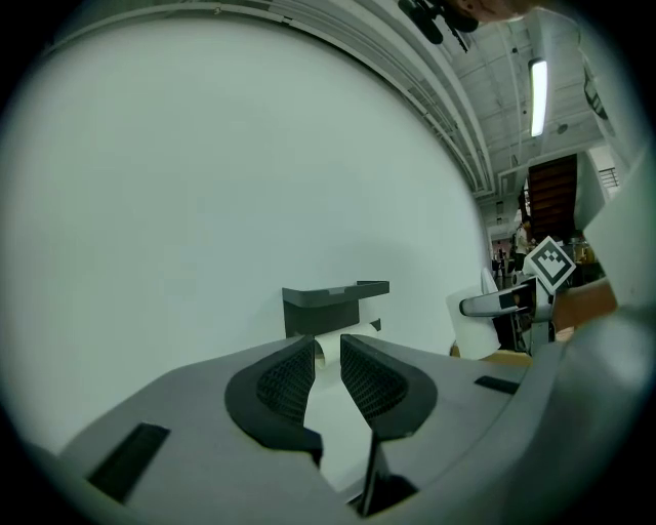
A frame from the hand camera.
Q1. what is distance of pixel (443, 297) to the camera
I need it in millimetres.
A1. Pixel (443, 297) sits about 650 millimetres away.

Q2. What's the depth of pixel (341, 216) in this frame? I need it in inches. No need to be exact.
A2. It's 14 inches away.

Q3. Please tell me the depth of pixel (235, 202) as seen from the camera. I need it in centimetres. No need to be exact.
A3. Depth: 23 centimetres.

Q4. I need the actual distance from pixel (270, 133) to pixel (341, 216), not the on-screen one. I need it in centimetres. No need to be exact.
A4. Somewhere around 25 centimetres.

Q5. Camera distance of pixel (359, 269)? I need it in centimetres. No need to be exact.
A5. Maybe 36 centimetres.

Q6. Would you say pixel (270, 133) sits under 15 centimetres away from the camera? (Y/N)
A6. N.

